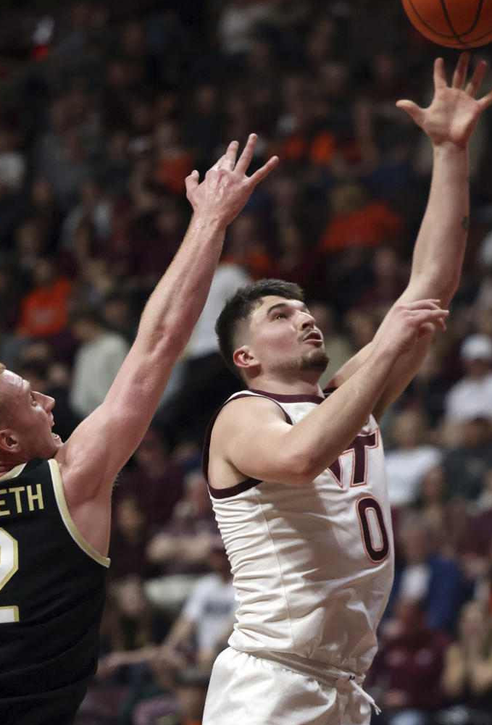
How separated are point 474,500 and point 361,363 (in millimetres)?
12207

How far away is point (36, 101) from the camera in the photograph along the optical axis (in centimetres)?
3296

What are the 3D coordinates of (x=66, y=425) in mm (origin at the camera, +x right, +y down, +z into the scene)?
(-1628, 571, 23840)

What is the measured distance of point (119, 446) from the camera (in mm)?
7249

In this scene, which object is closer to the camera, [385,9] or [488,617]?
[488,617]

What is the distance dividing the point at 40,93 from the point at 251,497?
25.1 m

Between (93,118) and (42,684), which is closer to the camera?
(42,684)

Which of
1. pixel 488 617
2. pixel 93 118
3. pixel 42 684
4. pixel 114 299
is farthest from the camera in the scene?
pixel 93 118

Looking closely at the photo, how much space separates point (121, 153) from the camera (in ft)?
96.5

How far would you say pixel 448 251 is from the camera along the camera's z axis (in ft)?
31.0

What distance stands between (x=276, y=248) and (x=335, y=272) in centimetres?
104

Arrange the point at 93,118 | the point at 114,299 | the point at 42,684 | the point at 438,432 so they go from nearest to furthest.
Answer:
the point at 42,684
the point at 438,432
the point at 114,299
the point at 93,118

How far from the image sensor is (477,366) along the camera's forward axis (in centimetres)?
2154

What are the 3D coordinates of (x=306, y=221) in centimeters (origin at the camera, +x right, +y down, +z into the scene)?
(57, -134, 2507)

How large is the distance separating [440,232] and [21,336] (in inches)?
708

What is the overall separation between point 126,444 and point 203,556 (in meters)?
14.3

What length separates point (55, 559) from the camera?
7107 millimetres

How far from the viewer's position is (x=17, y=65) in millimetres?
34866

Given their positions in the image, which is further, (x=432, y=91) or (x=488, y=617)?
(x=432, y=91)

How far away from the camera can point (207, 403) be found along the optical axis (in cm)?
2432

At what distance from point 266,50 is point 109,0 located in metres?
5.54

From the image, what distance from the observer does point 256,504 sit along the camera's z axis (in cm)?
838

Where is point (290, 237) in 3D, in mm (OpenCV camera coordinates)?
(410, -1157, 24473)
